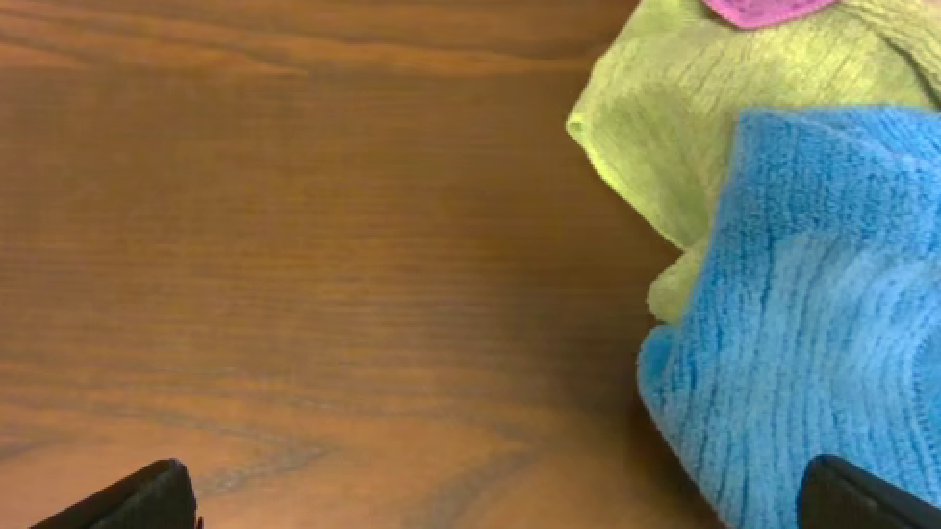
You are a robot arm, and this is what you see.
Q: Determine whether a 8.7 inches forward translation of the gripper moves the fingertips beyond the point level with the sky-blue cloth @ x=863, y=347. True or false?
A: True.
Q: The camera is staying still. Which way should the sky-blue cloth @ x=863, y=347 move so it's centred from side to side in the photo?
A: Left.
